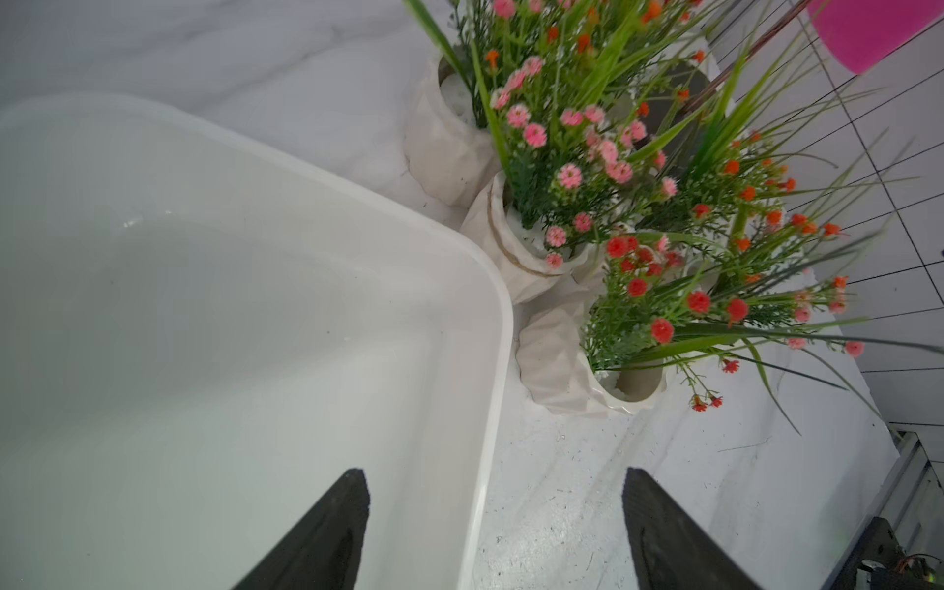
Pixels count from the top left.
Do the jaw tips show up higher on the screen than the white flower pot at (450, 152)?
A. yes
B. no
B.
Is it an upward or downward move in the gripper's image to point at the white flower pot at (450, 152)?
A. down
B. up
B.
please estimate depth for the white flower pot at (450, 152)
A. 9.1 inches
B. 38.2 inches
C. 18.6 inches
A.
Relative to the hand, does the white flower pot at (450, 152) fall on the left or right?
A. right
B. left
B.
